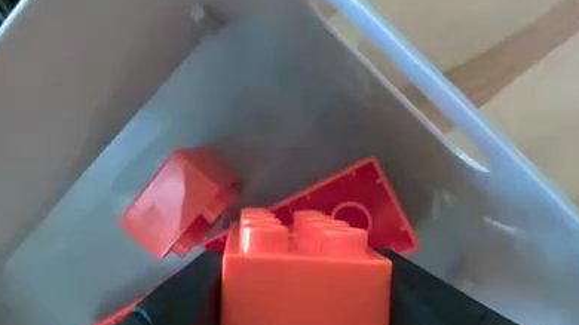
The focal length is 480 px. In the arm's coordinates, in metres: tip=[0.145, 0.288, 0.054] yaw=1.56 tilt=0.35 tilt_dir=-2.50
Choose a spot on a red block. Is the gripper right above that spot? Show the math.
Red block: at (306, 281)
Spot straight below the gripper: (300, 275)
Error right in the picture ≈ 0.004 m
Error up in the picture ≈ 0.004 m
Picture right, in the arm's axes = (cos(yaw), sin(yaw)) = (cos(1.56), sin(1.56)) = (0.011, 1.000)
Picture up, in the arm's axes = (-sin(yaw), cos(yaw)) = (-1.000, 0.011)
Move = error right × picture right + error up × picture up = 0.004 × (0.011, 1.000) + 0.004 × (-1.000, 0.011) = (-0.004, 0.004) m
Goal = tip + move = (0.145, 0.288) + (-0.004, 0.004) = (0.141, 0.292) m
Length of the move = √((-0.004)² + 0.004²) = 0.006 m
Lined up (within 0.02 m)? 0.006 < 0.02, so yes
